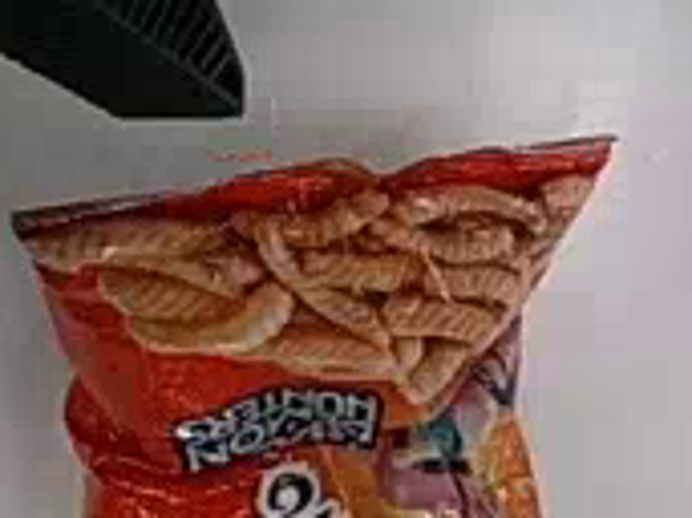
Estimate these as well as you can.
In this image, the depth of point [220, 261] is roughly 0.21 m.
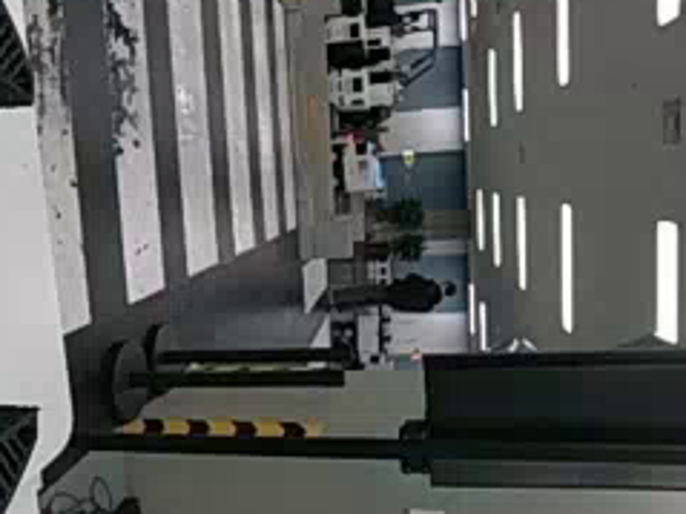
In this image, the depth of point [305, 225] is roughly 6.86 m.
